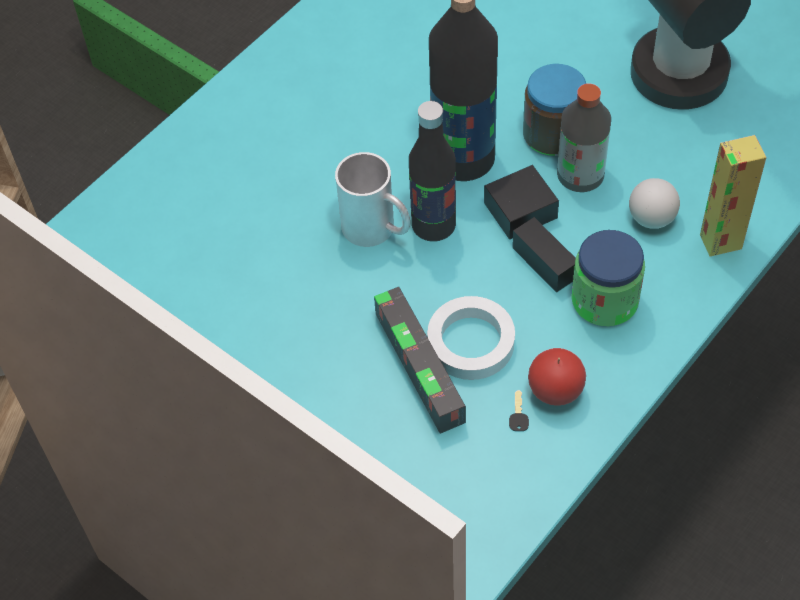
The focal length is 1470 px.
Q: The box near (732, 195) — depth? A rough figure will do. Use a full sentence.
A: The z-distance from the camera to the box near (732, 195) is 1.8m.
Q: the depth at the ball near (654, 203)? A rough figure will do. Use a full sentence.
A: The ball near (654, 203) is at a depth of 1.9m.
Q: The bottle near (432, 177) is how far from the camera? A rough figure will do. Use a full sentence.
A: Seen from the camera, the bottle near (432, 177) lies at a depth of 1.9m.
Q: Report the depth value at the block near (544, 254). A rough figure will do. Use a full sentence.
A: The block near (544, 254) is at a depth of 1.9m.
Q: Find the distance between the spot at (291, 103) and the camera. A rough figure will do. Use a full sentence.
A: The camera is separated from the spot at (291, 103) by 2.1m.
